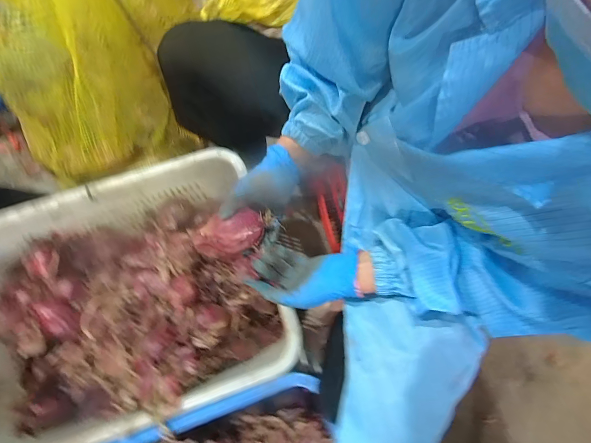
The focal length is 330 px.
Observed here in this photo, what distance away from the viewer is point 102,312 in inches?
24.49

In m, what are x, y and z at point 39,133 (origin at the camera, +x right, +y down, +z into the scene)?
(-0.506, -0.174, 0.645)

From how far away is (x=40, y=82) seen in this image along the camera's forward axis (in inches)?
22.83

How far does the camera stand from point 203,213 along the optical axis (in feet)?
2.500

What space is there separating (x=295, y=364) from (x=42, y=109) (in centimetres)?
65.6

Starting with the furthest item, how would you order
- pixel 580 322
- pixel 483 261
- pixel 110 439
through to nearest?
pixel 110 439 → pixel 483 261 → pixel 580 322

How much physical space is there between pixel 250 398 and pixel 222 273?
26.5cm

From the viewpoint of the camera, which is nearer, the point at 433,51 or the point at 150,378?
the point at 433,51

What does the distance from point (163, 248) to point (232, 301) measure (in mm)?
182

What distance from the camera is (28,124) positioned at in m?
0.630

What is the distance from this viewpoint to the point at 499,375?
0.778 metres

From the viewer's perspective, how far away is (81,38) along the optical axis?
55.6cm

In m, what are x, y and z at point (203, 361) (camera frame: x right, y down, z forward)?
(-0.175, 0.264, 0.617)

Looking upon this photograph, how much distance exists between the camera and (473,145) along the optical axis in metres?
0.261

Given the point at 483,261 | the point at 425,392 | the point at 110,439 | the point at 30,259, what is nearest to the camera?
the point at 483,261

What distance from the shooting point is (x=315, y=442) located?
2.013 ft

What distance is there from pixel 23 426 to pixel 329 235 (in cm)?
75.5

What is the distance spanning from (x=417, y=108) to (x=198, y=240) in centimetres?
34.5

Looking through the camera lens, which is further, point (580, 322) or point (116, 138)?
point (116, 138)

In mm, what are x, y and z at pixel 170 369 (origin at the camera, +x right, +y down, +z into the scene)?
(-224, 264, 581)

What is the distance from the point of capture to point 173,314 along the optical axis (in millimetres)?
632

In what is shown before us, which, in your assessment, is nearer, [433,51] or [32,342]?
[433,51]

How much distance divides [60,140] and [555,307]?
83.9 cm
